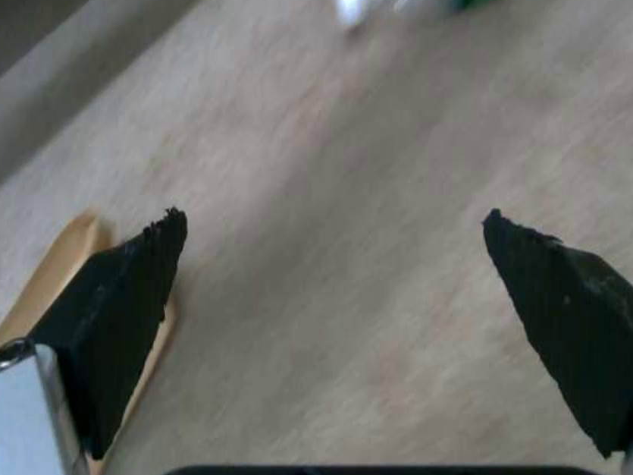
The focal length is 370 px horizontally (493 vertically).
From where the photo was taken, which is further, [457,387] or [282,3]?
[282,3]

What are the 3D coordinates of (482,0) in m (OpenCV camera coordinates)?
(0.141, -0.151, 0.311)

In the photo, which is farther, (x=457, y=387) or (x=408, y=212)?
(x=408, y=212)

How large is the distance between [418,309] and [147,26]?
378 mm

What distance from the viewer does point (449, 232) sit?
255 millimetres

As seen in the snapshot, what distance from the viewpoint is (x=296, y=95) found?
1.064ft

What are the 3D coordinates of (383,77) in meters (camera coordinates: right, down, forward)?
(0.056, -0.101, 0.309)

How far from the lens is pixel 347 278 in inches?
10.22

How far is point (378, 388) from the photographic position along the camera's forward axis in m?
0.232

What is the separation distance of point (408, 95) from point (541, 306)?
0.731 ft

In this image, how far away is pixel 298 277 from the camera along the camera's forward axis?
0.876 feet

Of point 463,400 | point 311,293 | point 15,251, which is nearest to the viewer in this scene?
point 463,400

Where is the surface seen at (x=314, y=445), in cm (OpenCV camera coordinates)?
(-0.1, 9.7, 23.0)

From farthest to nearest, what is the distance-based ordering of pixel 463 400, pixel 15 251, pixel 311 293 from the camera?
pixel 15 251, pixel 311 293, pixel 463 400

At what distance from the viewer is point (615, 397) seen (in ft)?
0.254

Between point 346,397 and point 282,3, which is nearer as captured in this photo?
point 346,397

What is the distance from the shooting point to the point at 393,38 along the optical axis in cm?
32.1

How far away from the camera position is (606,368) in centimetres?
7.9

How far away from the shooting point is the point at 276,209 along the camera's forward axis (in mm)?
289

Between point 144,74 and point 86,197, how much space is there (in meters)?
0.115

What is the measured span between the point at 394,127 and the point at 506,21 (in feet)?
0.381

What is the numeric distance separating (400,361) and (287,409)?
0.076m

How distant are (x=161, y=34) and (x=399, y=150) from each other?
28.9cm
